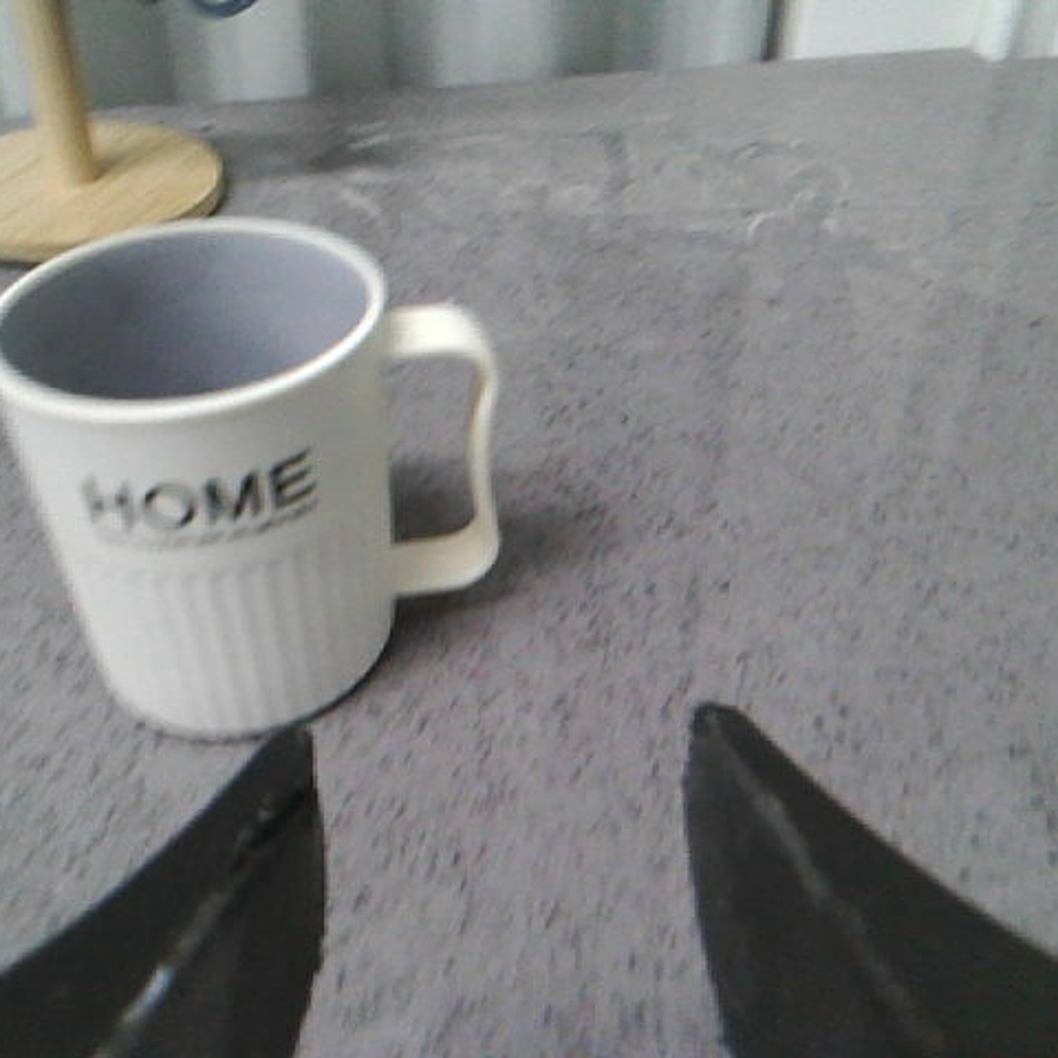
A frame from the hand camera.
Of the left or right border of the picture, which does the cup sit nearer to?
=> Left
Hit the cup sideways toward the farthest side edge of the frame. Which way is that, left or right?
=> Right
